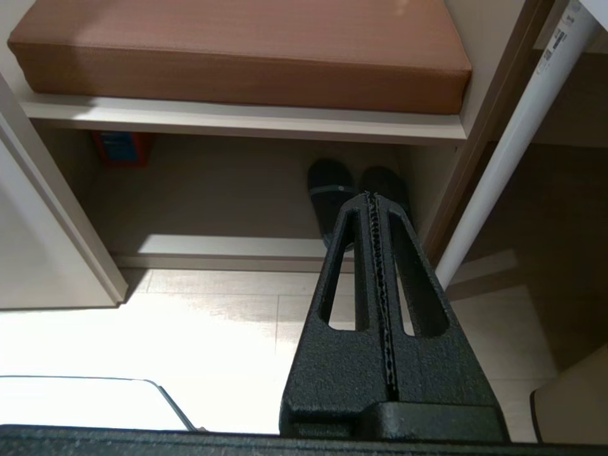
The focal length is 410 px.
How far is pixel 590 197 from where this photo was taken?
1.115m

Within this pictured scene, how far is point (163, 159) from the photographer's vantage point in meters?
1.048

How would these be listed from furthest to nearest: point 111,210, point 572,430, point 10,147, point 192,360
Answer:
point 111,210 > point 192,360 > point 572,430 > point 10,147

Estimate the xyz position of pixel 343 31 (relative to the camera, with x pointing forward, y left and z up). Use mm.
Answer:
(641, -63, 310)

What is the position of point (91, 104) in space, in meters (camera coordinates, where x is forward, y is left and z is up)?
(0.649, 0.326, 0.191)

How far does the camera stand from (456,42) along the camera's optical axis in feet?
2.117

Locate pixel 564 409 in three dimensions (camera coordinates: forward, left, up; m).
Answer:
(0.667, -0.449, -0.313)

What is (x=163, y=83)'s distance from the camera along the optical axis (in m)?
0.637

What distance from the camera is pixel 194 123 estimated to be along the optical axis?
0.636 metres

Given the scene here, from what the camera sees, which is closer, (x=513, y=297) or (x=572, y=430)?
(x=572, y=430)

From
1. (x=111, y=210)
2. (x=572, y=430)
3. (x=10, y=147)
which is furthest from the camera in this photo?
(x=111, y=210)

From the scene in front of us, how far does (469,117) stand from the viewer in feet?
2.044

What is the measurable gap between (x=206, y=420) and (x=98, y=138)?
671 mm

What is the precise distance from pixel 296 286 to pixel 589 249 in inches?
30.51

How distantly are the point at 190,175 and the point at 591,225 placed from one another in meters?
1.073

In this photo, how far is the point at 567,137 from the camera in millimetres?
1218

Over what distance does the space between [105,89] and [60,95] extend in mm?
73

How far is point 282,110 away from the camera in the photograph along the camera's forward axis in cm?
65.6

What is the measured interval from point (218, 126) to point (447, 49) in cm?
37.7

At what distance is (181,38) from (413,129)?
376 mm

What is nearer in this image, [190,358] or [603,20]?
[603,20]

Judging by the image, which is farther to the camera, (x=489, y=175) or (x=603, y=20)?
(x=489, y=175)

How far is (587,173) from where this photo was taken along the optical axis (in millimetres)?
1169
